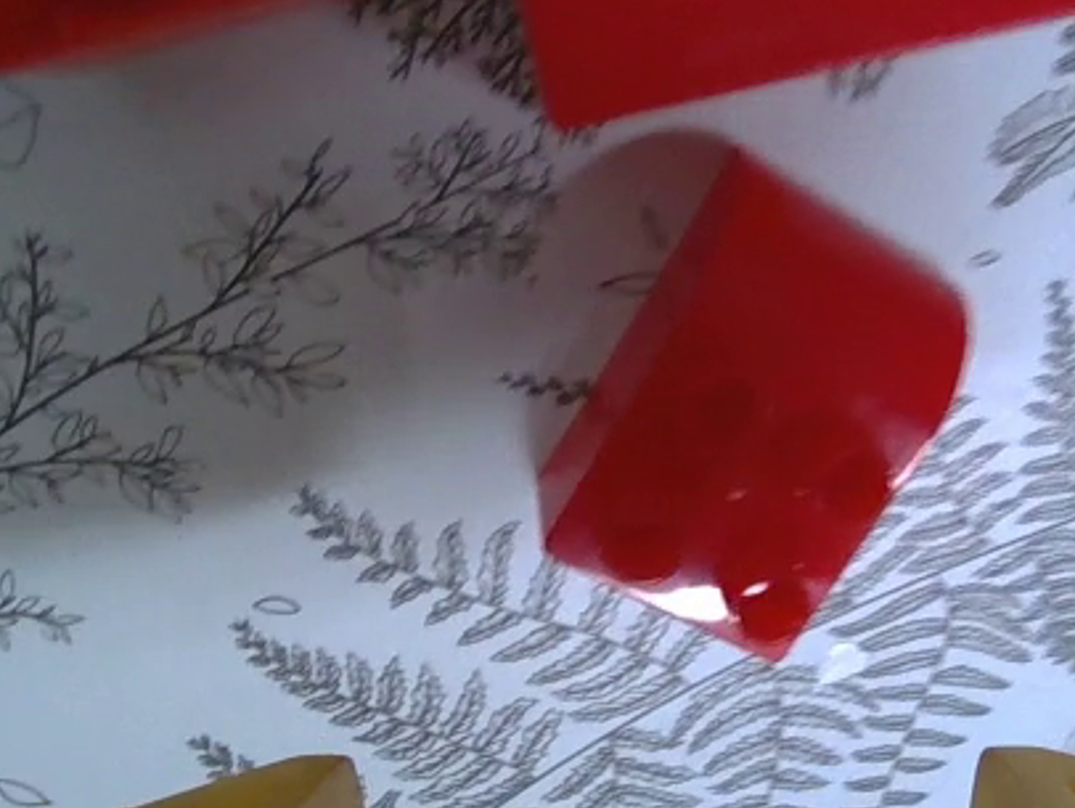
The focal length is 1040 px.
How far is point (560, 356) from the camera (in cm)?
12.3
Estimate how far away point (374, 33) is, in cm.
10.9
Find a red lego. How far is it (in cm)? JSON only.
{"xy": [753, 406], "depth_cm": 10.6}
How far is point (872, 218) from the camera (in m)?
0.123
